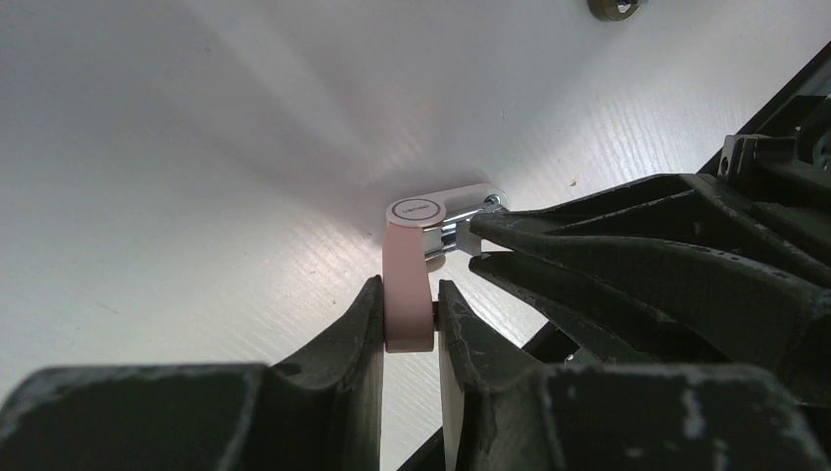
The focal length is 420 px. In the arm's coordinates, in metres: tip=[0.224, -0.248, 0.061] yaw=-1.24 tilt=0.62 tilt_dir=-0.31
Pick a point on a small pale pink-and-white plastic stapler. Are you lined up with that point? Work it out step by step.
Small pale pink-and-white plastic stapler: at (407, 261)
Where the gripper would land if lowered straight down: (367, 235)
Offset right in the picture ≈ -0.003 m
Offset up in the picture ≈ 0.013 m, after correcting for the viewing angle (in raw pixels, the point is below the landing spot)
Picture right, in the arm's axes = (cos(yaw), sin(yaw)) = (cos(-1.24), sin(-1.24)) = (0.325, -0.946)
Picture up, in the arm's axes = (-sin(yaw), cos(yaw)) = (0.946, 0.325)
Move = offset right × picture right + offset up × picture up = -0.003 × (0.325, -0.946) + 0.013 × (0.946, 0.325) = (0.011, 0.007) m
New position = tip + move = (0.224, -0.248) + (0.011, 0.007) = (0.235, -0.241) m
Length of the move = √(0.011² + 0.007²) = 0.013 m
Lined up (within 0.02 m)? 0.013 < 0.02, so yes
